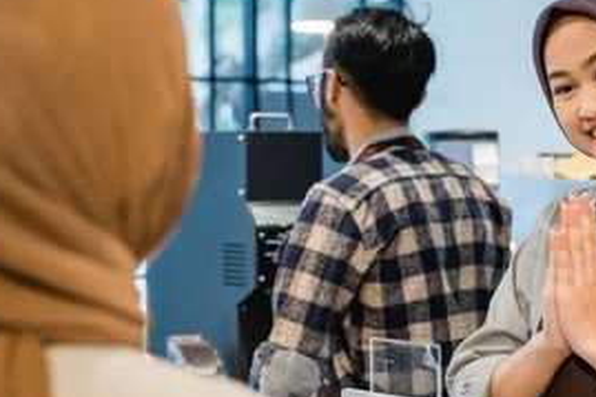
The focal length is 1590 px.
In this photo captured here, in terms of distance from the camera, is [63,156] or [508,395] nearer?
[63,156]

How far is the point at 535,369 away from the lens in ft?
7.05

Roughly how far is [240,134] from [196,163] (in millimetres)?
3823

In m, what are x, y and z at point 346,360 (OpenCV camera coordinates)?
(0.09, 0.30, 2.93)

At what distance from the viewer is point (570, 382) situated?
7.08 feet

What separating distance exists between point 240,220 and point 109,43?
12.6 ft

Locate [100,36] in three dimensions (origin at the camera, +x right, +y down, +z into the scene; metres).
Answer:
(-0.11, -0.09, 0.90)

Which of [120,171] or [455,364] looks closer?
[120,171]

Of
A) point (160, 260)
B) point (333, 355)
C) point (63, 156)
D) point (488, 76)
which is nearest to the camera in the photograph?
point (63, 156)

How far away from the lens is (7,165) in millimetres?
887

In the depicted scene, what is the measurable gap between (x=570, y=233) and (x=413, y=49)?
0.97 metres

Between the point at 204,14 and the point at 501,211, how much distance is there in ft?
21.7

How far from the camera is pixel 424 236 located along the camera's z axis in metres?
2.94

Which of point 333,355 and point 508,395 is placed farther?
point 333,355

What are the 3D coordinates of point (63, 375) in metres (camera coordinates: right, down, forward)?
(-0.13, 0.10, 0.91)

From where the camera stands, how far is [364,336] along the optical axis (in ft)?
9.62

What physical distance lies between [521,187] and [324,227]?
512 centimetres

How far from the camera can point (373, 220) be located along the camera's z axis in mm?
2904

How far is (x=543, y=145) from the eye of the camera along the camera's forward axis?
8.69 metres

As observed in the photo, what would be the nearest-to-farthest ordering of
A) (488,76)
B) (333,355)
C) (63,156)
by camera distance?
(63,156) < (333,355) < (488,76)

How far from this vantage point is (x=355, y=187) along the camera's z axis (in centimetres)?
292

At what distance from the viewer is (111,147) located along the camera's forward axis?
0.90 metres

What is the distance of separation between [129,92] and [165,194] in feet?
0.25
